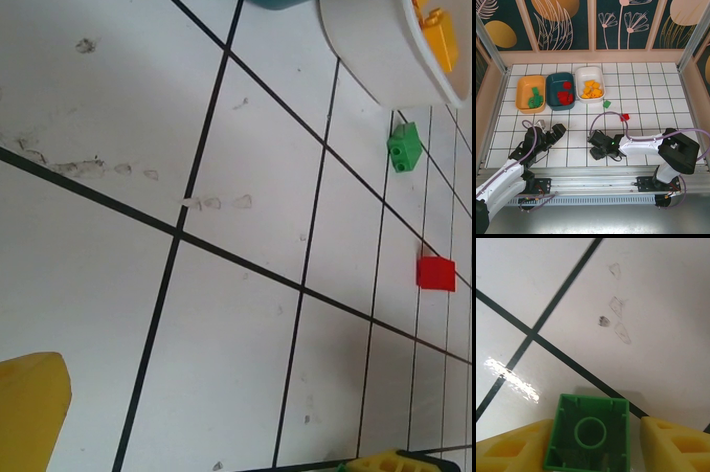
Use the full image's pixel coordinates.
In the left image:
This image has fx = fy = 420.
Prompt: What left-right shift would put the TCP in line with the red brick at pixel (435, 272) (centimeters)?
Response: Around 16 centimeters to the right.

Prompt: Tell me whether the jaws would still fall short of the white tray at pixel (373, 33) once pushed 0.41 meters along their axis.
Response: no

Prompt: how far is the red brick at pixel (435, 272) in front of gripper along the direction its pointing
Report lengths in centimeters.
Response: Still 27 centimeters.

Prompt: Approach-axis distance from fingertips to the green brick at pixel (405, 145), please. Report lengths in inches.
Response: About 11 inches, forward only.

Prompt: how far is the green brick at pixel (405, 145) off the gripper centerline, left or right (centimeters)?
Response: Just about 12 centimeters to the right.

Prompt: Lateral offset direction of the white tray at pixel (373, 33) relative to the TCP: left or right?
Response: I'm going with right.

